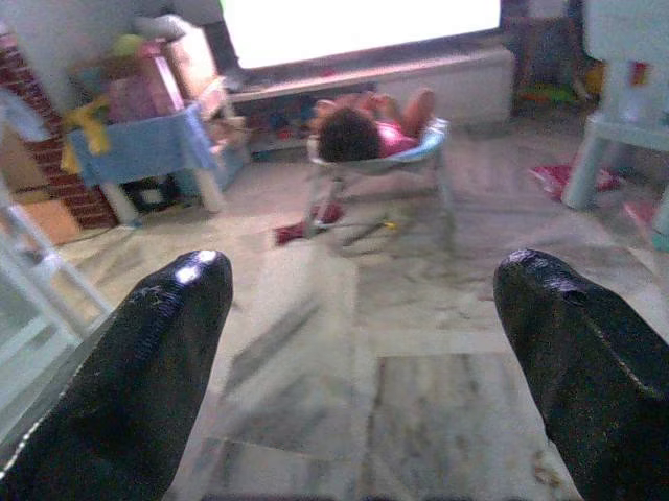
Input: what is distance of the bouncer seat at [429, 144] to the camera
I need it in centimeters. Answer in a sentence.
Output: From the viewpoint of this photo, the bouncer seat at [429, 144] is 113.8 cm away.
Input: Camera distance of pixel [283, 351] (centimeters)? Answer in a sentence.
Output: The camera is separated from pixel [283, 351] by 107.0 cm.
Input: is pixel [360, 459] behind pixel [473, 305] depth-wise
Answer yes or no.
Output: no
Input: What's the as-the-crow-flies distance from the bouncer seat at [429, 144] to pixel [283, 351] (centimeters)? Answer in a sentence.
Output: The actual distance between the bouncer seat at [429, 144] and pixel [283, 351] is close to 66.0 cm.
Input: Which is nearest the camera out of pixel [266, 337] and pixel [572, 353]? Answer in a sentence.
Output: Measured from the camera, the closer of pixel [266, 337] and pixel [572, 353] is pixel [572, 353].
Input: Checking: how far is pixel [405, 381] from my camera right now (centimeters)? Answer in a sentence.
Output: The distance between the lens and pixel [405, 381] is 94.2 cm.
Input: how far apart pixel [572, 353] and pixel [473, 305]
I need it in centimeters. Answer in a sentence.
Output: The straight-line distance between pixel [572, 353] and pixel [473, 305] is 105.7 cm.
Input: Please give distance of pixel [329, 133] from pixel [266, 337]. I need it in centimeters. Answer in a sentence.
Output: The vector from pixel [329, 133] to pixel [266, 337] has a length of 56.1 cm.
